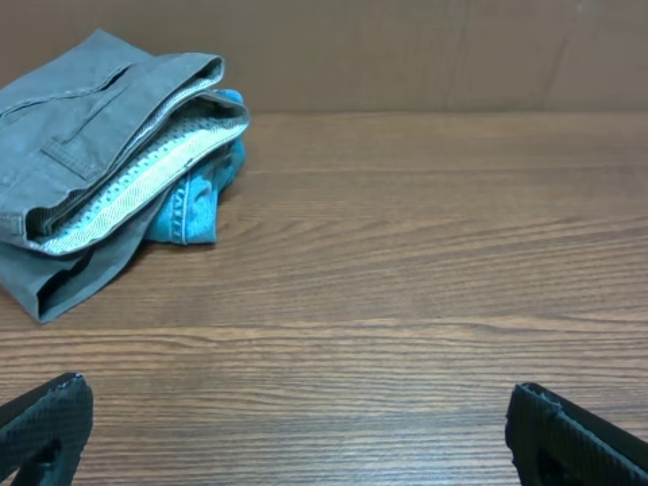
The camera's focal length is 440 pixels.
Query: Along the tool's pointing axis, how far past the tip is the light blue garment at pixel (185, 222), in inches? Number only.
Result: 10.3
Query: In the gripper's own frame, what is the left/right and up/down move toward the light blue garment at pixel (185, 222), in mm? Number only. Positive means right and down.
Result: [-97, 70]
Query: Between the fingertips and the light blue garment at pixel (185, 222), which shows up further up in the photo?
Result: the light blue garment at pixel (185, 222)
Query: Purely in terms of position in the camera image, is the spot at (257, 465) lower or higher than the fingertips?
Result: lower
